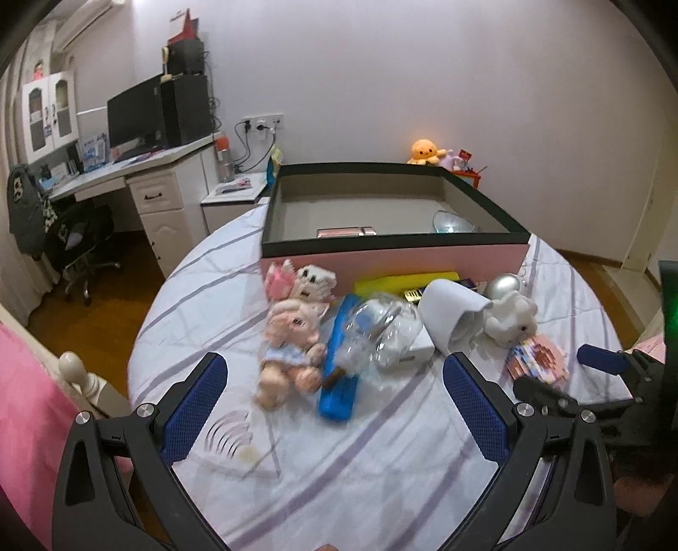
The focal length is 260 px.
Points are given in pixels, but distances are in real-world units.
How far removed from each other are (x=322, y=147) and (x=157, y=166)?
86.1cm

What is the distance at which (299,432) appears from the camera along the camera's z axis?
0.14 m

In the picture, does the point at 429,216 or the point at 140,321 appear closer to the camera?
the point at 429,216

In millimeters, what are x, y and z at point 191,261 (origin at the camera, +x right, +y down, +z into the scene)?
(-166, -20, 276)

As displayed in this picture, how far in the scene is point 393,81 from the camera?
3.410ft

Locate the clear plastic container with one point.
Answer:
[382, 326]

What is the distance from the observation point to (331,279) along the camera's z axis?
200mm

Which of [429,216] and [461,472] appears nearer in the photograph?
[461,472]

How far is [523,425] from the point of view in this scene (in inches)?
2.10

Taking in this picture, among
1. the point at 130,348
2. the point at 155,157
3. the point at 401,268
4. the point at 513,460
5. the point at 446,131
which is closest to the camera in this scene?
the point at 513,460

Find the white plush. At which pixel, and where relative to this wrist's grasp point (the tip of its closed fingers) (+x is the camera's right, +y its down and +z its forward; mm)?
(513, 318), offset (140, -4, 35)

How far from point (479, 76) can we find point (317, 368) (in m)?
1.62

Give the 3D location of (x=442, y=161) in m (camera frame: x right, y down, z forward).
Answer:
(0.551, -0.589, 1.137)

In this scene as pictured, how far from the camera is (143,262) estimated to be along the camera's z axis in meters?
1.48

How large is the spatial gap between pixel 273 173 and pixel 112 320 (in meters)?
1.23

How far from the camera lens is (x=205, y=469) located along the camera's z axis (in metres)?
0.11

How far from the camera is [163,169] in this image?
867 mm

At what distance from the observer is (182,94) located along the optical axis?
0.84m

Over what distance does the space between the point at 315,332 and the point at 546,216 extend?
2063 millimetres
